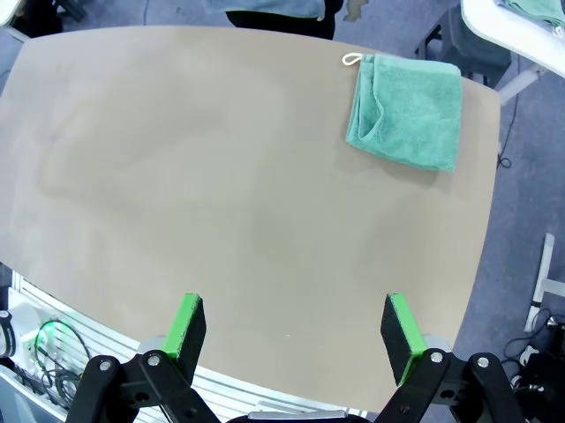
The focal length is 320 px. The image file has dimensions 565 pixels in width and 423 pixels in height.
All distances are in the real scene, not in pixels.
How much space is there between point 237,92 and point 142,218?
27.1cm

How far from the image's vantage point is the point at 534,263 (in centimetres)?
124.2

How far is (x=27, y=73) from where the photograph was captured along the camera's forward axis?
0.58 m

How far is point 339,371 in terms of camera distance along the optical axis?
1.544 feet

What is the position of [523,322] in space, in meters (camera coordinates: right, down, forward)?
(1.210, 0.527, 1.235)

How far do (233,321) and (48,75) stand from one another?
28.05 inches

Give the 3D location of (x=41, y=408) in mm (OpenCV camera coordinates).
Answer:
(-717, 563, 625)

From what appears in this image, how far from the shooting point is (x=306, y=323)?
480mm

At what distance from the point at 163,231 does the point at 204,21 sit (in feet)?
4.86

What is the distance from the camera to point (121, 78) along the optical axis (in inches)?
21.22

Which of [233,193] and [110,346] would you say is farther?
[110,346]

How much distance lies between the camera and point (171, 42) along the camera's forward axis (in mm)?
530

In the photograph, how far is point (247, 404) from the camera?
24.57 inches

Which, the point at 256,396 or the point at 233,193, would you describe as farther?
the point at 256,396

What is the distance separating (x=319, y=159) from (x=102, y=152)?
404 millimetres

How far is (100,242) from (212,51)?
40.9 centimetres

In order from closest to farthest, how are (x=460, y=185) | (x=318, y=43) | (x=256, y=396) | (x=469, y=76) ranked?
(x=460, y=185), (x=318, y=43), (x=256, y=396), (x=469, y=76)

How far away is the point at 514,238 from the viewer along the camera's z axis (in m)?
1.26

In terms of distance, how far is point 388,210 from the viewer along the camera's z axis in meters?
0.47

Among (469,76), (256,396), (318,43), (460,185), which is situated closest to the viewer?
(460,185)

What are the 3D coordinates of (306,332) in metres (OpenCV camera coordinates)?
(0.036, 0.178, 0.480)

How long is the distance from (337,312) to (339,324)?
0.067ft

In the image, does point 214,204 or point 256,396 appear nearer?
point 214,204
